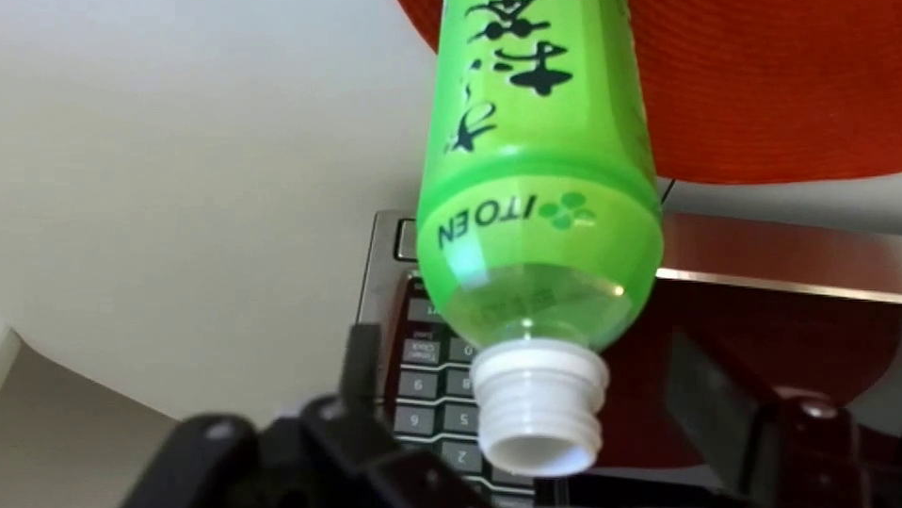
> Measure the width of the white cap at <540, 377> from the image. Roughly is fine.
About 26 mm across.
